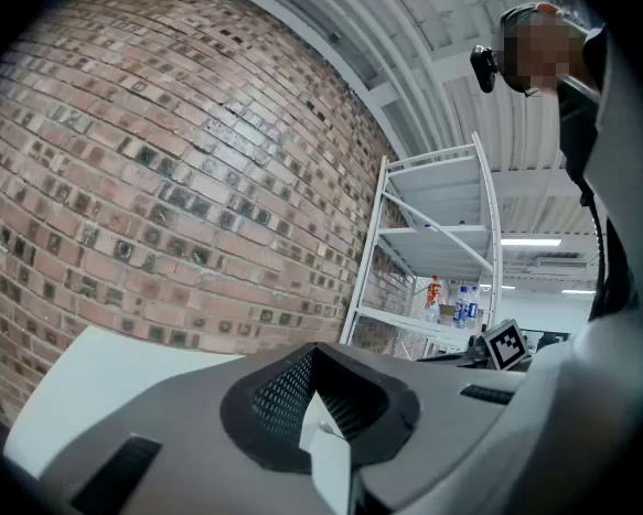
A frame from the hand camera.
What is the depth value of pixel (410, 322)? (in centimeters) 62.5 cm.
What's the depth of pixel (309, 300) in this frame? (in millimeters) 667 mm.
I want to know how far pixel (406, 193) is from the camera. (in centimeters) 109.0 cm.
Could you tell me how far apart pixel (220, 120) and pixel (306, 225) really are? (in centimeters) 47.8 cm.
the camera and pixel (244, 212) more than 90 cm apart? No.
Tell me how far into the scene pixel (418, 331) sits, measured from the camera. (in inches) 23.1 in.
